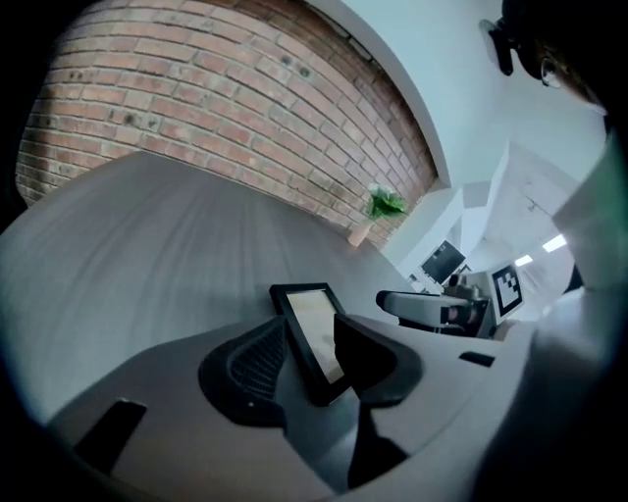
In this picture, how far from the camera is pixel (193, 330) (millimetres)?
about 106 millimetres
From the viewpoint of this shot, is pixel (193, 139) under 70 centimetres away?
yep
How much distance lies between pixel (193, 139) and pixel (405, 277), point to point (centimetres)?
about 157.8 centimetres
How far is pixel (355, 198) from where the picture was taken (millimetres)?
about 713 millimetres
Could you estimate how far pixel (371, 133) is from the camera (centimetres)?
about 51.8 centimetres
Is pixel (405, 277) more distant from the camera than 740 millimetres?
yep
